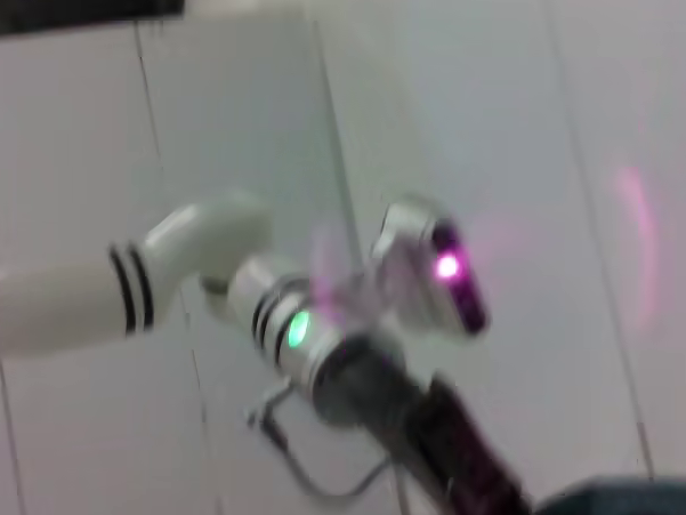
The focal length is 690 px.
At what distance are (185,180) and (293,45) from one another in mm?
325

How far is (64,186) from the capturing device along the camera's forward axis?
1.25 m

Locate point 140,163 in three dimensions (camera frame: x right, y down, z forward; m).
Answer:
(-0.365, -0.169, 1.261)

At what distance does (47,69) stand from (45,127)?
10.2 cm

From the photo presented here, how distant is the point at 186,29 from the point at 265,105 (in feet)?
0.63

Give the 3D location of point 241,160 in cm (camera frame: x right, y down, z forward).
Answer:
(-18.8, -18.0, 128.6)

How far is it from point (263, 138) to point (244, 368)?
42.4 centimetres

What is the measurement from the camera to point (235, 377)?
1.20 meters

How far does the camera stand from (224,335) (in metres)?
1.20

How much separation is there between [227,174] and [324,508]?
2.047 feet

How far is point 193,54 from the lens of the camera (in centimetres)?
127.1

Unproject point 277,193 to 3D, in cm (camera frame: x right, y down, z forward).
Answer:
(-12.2, -12.0, 129.7)

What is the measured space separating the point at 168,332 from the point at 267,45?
0.56 metres

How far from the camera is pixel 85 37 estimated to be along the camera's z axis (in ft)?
4.08

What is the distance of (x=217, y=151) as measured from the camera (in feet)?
4.20

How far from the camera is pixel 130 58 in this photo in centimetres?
125.6

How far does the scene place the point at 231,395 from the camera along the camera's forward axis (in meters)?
1.20

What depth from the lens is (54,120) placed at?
4.070 ft
